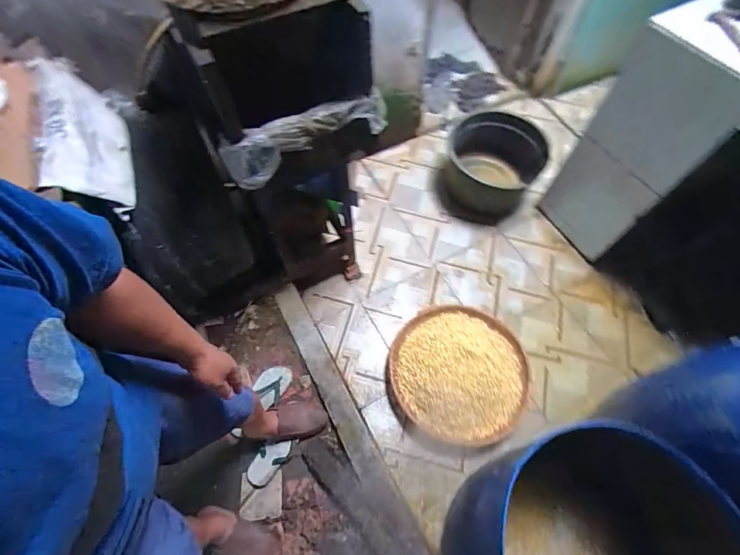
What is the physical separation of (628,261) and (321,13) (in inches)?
59.92

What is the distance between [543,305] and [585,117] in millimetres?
1262

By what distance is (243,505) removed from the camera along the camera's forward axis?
113.3 centimetres

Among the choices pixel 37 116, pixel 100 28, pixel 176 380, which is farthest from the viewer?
pixel 100 28

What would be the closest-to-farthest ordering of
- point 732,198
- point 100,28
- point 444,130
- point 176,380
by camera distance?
point 176,380, point 100,28, point 732,198, point 444,130

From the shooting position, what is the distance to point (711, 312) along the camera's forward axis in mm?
1414

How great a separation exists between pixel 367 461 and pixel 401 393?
29.7 centimetres

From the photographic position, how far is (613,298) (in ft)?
5.271

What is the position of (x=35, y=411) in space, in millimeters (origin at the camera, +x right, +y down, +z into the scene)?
(-198, 79, 212)

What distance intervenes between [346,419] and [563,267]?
119.1 centimetres

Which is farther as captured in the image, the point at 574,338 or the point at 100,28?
the point at 574,338

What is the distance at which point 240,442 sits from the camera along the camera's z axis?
3.963 ft

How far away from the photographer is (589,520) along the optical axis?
3.493 feet

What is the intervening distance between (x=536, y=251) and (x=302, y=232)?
109.2 centimetres

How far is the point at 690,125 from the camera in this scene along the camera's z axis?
119.4 centimetres

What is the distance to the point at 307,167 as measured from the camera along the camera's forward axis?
1.026 metres

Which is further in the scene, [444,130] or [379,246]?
[444,130]

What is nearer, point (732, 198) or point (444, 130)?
point (732, 198)

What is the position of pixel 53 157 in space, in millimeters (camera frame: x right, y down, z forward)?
(-703, -267, 794)

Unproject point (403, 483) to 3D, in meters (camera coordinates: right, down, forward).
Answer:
(0.120, 0.736, 1.274)

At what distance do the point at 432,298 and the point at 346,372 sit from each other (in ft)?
1.661

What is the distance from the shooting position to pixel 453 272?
170.9 centimetres

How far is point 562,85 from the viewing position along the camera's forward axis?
2.245 m
